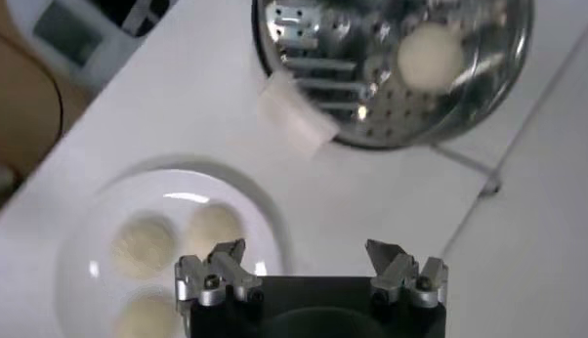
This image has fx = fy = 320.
Find the distance between pixel x=279, y=136 and the camera. Reply in plain English.
Answer:
I'd say 49.0cm.
I want to know how far pixel x=452, y=323 is from pixel x=108, y=308. Reply in plain English.
Answer:
Somewhere around 51.8cm.
From this vantage point, how far off is the plate seen at x=94, y=225? Reply in plain English.
Answer:
Looks like 43.6cm.
How far from the camera would you say pixel x=108, y=308 is? Reply in plain English.
Answer:
Pixel x=108, y=308 sits about 43.2cm away.
